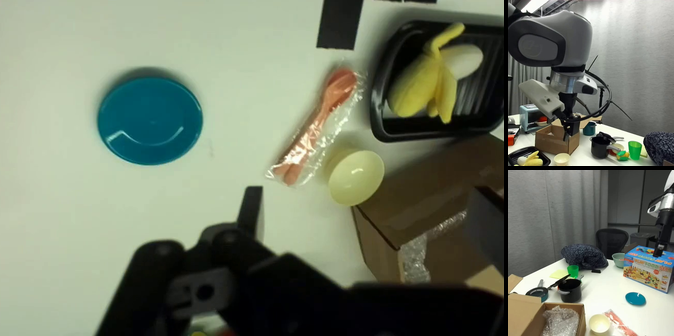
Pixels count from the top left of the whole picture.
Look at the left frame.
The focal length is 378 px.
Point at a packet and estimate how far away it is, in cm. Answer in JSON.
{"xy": [315, 129], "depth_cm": 46.4}
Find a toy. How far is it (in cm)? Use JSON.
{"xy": [419, 87], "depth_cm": 44.4}
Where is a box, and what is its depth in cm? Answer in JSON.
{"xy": [438, 192], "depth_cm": 50.2}
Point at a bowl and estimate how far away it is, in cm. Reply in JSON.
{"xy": [356, 178], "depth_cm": 51.5}
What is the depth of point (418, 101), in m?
0.45
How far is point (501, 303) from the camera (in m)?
0.08
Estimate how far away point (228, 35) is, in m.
0.38
